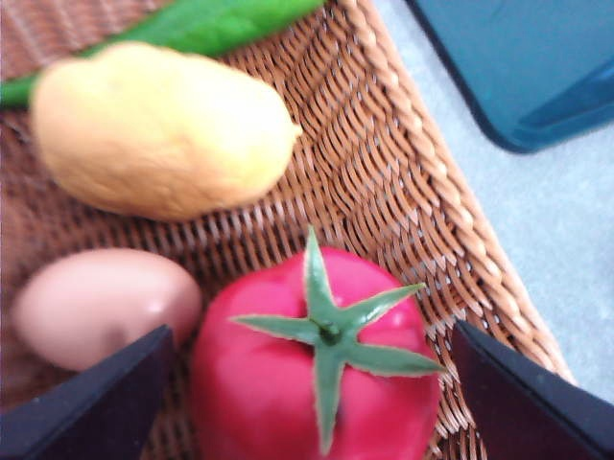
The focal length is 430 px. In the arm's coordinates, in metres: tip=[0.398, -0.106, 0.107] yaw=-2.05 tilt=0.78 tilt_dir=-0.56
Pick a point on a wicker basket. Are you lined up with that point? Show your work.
Wicker basket: at (413, 183)
Spot straight below the gripper: (317, 335)
Gap right in the image ≈ 0.039 m
Gap up in the image ≈ 0.063 m
Image right, in the arm's axes = (cos(yaw), sin(yaw)) = (cos(-2.05), sin(-2.05)) = (-0.461, -0.887)
Image up, in the arm's axes = (-sin(yaw), cos(yaw)) = (0.887, -0.461)
Move = gap right · image right + gap up · image up = 0.039 · (-0.461, -0.887) + 0.063 · (0.887, -0.461) = (0.038, -0.064) m
Target = tip + move = (0.398, -0.106) + (0.038, -0.064) = (0.436, -0.170) m
Distance to move = √(0.038² + (-0.064)²) = 0.074 m
Lined up (within 0.02 m)? 0.074 ≥ 0.02, so no
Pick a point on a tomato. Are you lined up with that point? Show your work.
Tomato: at (315, 381)
Spot straight below the gripper: (317, 335)
Gap right in the image ≈ -0.001 m
Gap up in the image ≈ -0.013 m
Image right, in the arm's axes = (cos(yaw), sin(yaw)) = (cos(-2.05), sin(-2.05)) = (-0.461, -0.887)
Image up, in the arm's axes = (-sin(yaw), cos(yaw)) = (0.887, -0.461)
Move = gap right · image right + gap up · image up = -0.001 · (-0.461, -0.887) + (-0.013) · (0.887, -0.461) = (-0.011, 0.007) m
Target = tip + move = (0.398, -0.106) + (-0.011, 0.007) = (0.387, -0.099) m
Distance to move = √((-0.011)² + 0.007²) = 0.013 m
Lined up (within 0.02 m)? 0.013 < 0.02, so yes
